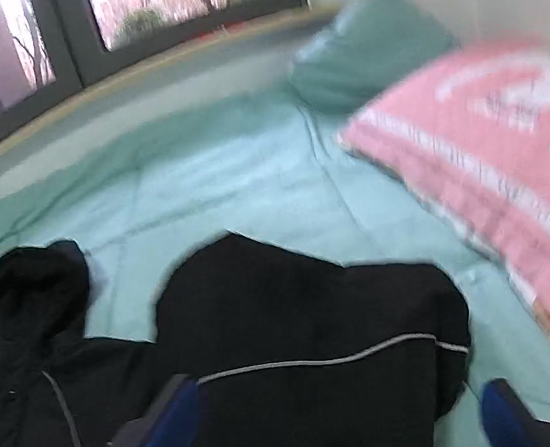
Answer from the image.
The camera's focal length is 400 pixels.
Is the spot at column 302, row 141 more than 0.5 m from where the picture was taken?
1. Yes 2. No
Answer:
1. Yes
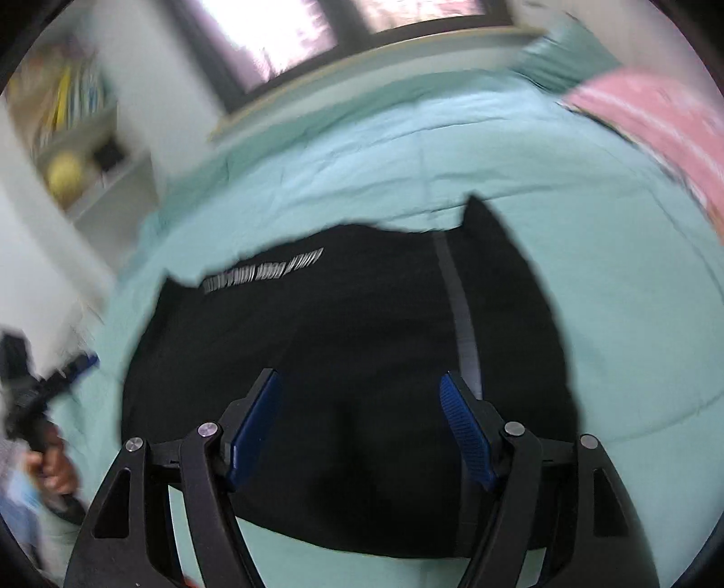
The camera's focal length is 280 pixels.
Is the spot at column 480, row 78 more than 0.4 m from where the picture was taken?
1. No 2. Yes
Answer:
2. Yes
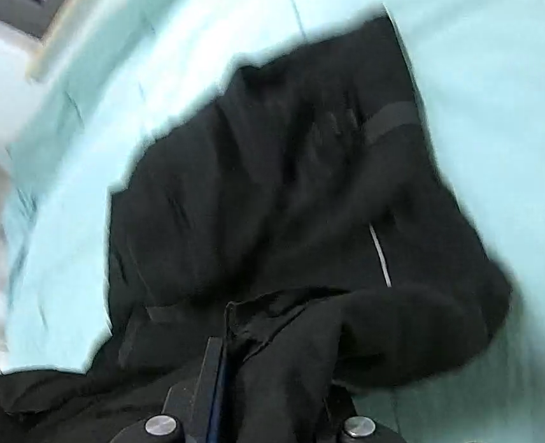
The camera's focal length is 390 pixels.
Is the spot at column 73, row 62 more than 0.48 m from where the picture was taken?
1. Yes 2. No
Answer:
1. Yes
